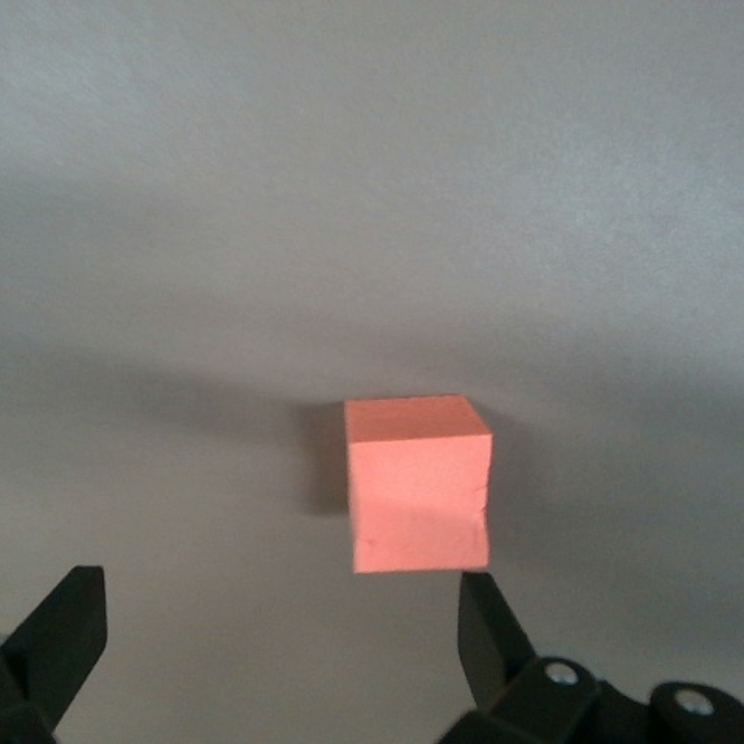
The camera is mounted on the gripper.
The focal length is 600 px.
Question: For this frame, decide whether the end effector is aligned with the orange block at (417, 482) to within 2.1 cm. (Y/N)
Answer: N

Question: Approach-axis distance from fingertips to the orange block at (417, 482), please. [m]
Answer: 0.079

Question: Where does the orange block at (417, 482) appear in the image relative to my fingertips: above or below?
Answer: above

